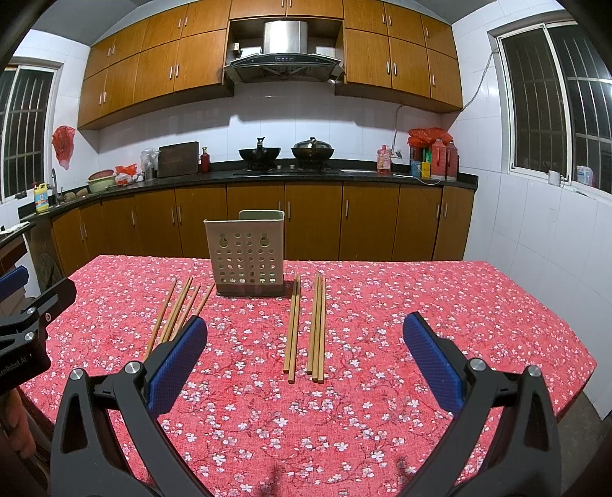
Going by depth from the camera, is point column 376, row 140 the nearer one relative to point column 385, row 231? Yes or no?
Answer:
no
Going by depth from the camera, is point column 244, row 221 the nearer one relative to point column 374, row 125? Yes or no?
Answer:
yes
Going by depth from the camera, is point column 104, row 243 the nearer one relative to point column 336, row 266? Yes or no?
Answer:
no
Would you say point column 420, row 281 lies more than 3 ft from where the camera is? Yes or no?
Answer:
no
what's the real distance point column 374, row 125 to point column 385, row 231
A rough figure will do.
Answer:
The distance from point column 374, row 125 to point column 385, row 231 is 3 ft.
